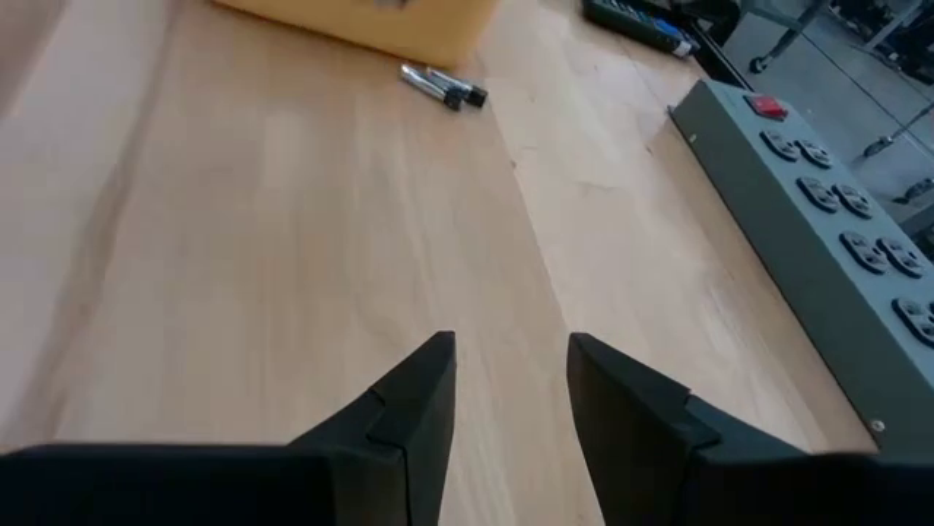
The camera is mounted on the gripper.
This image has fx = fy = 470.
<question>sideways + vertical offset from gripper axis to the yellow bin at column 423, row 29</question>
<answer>Move 4.0 centimetres to the left and 9.0 centimetres up to align with the yellow bin at column 423, row 29.</answer>
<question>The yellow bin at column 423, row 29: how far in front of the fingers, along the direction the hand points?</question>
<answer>23.3 centimetres along the approach axis.</answer>
